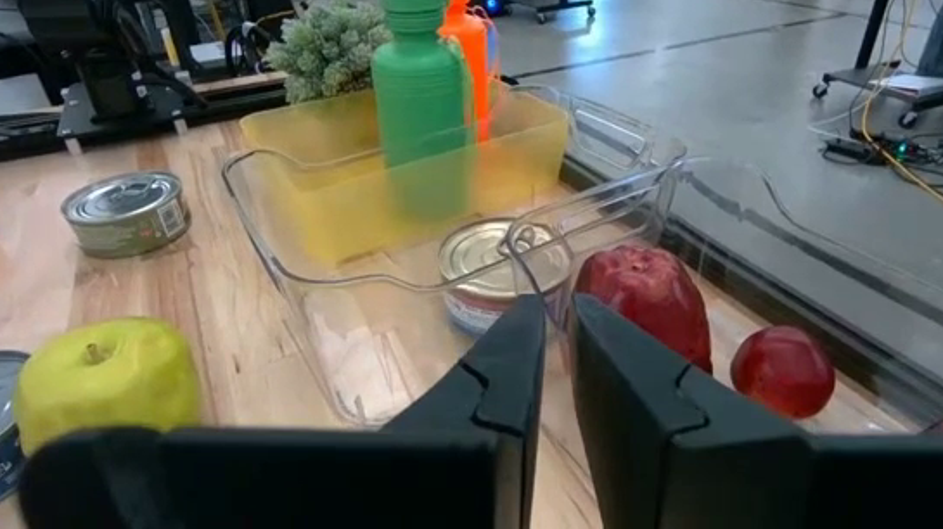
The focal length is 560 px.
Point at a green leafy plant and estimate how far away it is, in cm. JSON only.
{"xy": [334, 37], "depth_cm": 55.1}
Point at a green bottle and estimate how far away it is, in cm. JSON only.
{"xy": [419, 68], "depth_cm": 41.3}
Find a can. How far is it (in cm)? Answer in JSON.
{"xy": [127, 215], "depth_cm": 43.0}
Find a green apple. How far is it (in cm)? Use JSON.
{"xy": [111, 376], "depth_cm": 25.3}
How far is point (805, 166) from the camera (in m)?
2.475
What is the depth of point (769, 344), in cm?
28.9
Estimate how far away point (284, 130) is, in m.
0.539
